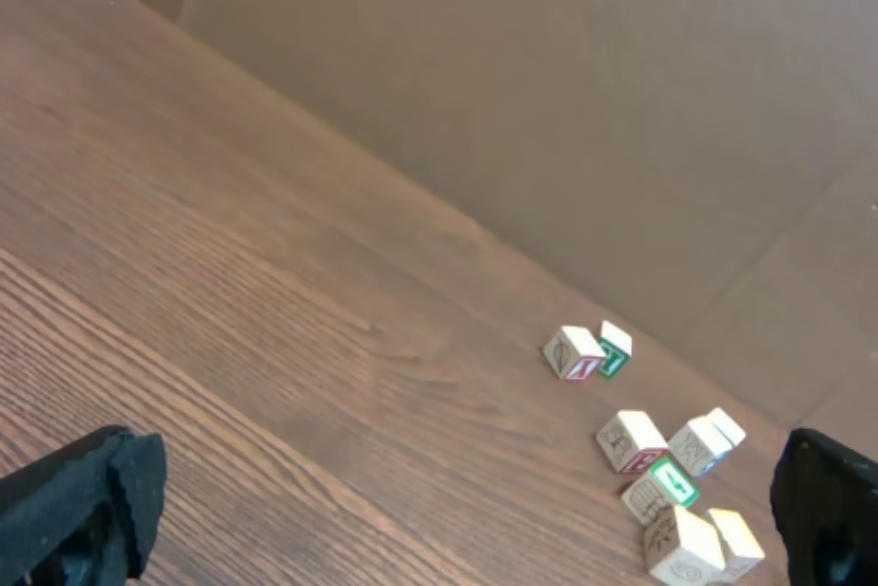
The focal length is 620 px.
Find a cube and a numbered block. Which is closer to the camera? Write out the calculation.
Cube: pixel (630, 440), depth ≈ 41.2 cm
Numbered block: pixel (571, 351), depth ≈ 47.1 cm
Depths: 41.2 < 47.1
Closer: cube
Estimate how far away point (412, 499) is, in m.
0.312
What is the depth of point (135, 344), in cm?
30.2
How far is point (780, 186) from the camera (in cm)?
55.4
